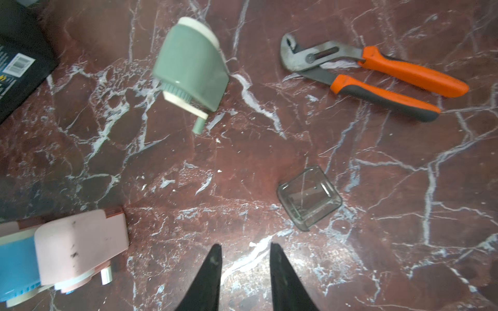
Q: Which is nearest the camera out of the green pencil sharpener and the tray?
A: The green pencil sharpener
Q: Please give distance of the orange-handled pliers seen at (x=395, y=71) from the green pencil sharpener seen at (x=188, y=67).
A: Approximately 9.0 inches
Q: What's the distance to the orange-handled pliers from the camera position?
A: Approximately 7.8 inches
Q: Would you mind estimating how wide the tray is?
A: Approximately 2.5 inches
